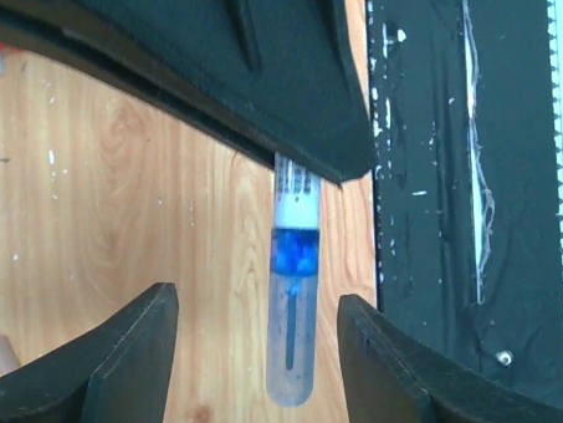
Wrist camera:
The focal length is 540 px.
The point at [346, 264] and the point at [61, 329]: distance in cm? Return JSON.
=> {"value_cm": 19.1}
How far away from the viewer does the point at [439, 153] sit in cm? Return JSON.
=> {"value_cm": 35.5}
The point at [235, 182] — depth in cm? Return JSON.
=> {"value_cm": 35.2}
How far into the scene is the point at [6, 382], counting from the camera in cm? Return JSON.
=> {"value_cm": 8.0}
